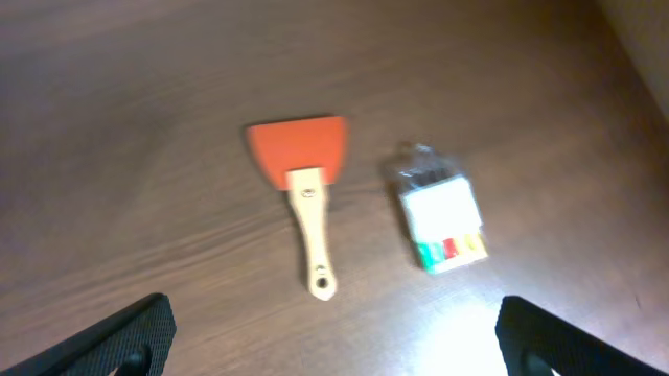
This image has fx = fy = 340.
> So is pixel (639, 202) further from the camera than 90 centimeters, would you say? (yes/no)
No.
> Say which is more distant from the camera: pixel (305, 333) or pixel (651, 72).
Pixel (651, 72).
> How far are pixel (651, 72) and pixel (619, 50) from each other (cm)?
About 4.6 centimeters.
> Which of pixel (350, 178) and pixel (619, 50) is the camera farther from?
Pixel (619, 50).
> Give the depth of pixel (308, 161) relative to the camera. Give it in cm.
About 34.8 centimeters.
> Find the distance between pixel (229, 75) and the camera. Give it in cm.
About 37.2 centimeters.
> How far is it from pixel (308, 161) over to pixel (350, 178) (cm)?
About 4.9 centimeters.
